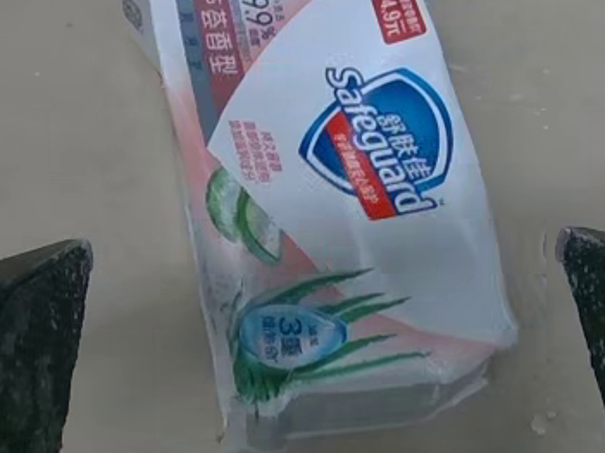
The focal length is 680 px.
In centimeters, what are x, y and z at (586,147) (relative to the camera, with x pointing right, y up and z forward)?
(6.8, 1.9, 16.4)

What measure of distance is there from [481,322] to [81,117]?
105 mm

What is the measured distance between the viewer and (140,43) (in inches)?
6.76

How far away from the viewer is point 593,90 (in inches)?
6.75

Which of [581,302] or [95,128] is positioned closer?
[581,302]

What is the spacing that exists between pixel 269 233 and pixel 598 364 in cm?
5.6

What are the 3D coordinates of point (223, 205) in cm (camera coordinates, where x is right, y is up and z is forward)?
(-1.4, 0.4, 12.3)

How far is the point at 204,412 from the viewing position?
0.436 feet

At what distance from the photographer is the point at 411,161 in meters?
0.128

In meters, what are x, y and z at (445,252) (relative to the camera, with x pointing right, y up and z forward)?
(0.025, -0.005, 0.122)

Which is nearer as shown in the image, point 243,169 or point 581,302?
point 581,302

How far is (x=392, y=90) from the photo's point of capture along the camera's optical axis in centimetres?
13.3

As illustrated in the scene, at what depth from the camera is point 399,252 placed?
0.122 m

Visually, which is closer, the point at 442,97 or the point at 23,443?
the point at 23,443

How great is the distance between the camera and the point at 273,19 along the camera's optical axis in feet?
0.461

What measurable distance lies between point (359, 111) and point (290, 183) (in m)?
0.021

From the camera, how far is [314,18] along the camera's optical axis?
0.141m

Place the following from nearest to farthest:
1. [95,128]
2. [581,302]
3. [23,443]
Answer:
[23,443]
[581,302]
[95,128]

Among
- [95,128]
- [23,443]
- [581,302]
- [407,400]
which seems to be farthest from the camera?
[95,128]

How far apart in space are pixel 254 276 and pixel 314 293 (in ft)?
0.035

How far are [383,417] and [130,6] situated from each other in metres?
0.118

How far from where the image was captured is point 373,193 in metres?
0.125

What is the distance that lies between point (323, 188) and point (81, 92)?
0.077 metres
